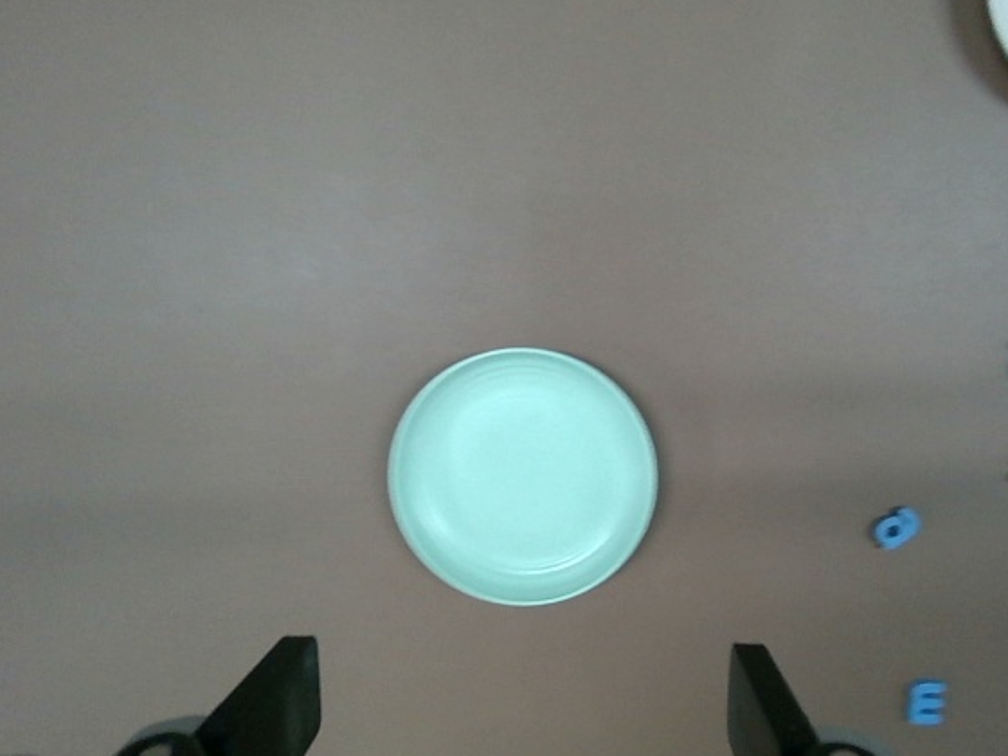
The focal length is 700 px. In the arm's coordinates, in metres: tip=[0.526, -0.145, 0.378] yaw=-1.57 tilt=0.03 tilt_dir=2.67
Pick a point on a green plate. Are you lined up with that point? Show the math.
Green plate: pixel (521, 467)
Where the gripper would land: (563, 435)
Gap right in the image ≈ -0.033 m
Gap up in the image ≈ -0.024 m
Image right, in the arm's axes = (cos(yaw), sin(yaw)) = (cos(-1.57), sin(-1.57)) = (0.001, -1.000)
Image up, in the arm's axes = (-sin(yaw), cos(yaw)) = (1.000, 0.001)
Move = gap right × image right + gap up × image up = -0.033 × (0.001, -1.000) + (-0.024) × (1.000, 0.001) = (-0.024, 0.033) m
Goal = tip + move = (0.526, -0.145) + (-0.024, 0.033) = (0.502, -0.112) m
Distance to move = √((-0.024)² + 0.033²) = 0.041 m
Lined up (within 0.02 m)? 0.041 ≥ 0.02, so no
